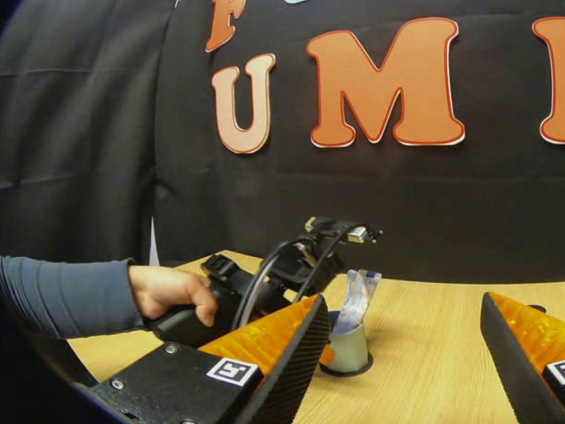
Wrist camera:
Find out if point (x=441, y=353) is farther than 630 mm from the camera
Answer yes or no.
no
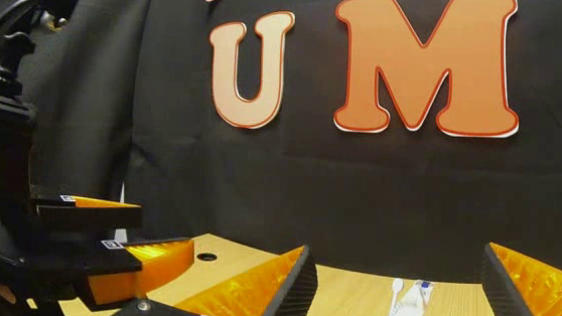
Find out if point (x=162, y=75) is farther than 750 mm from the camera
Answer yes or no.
yes
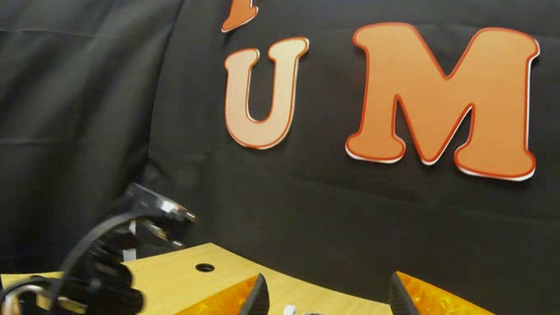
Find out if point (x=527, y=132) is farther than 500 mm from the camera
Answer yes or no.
no
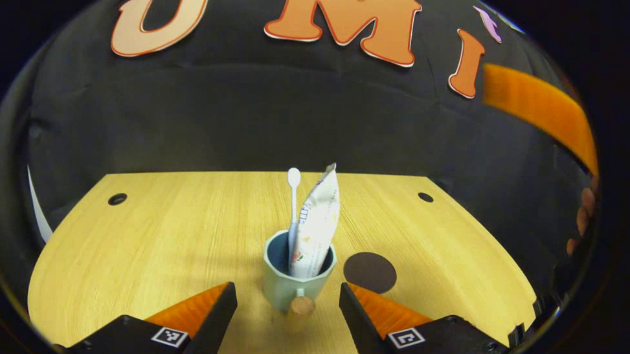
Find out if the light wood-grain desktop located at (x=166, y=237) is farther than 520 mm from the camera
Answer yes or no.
no
